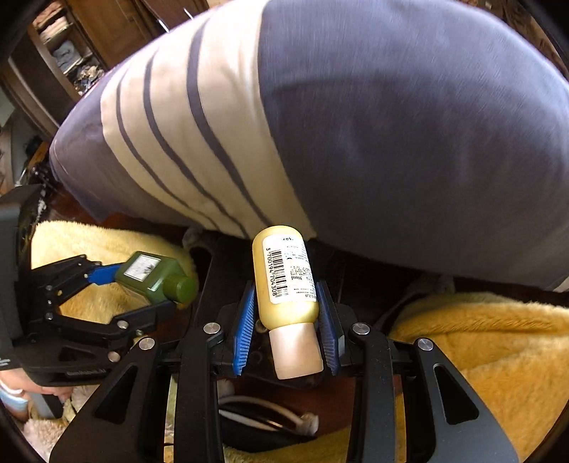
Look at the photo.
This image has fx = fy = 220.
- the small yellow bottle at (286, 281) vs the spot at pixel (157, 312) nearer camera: The small yellow bottle at (286, 281).
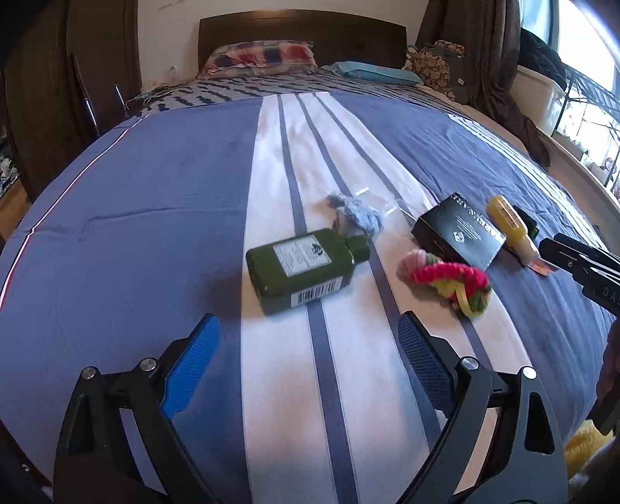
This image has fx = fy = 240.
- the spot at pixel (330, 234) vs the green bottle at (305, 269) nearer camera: The green bottle at (305, 269).
